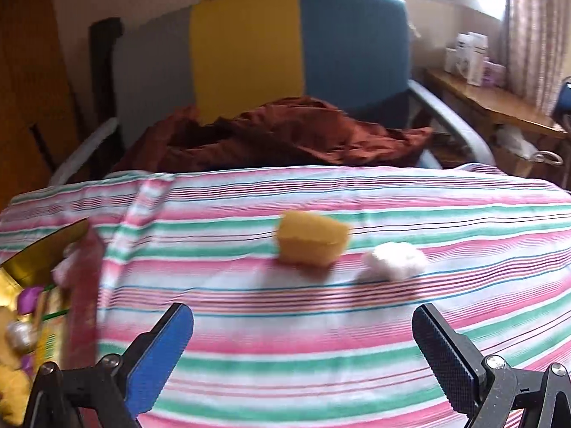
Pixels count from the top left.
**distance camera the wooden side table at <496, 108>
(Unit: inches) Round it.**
Maybe 25 inches.

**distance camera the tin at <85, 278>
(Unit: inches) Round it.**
Maybe 9 inches.

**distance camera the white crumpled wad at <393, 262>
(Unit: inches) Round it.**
Maybe 10 inches.

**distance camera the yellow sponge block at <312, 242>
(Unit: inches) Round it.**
Maybe 10 inches.

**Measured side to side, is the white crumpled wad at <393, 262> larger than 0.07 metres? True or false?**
False

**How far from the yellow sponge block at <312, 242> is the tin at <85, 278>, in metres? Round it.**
They're about 0.27 metres apart.

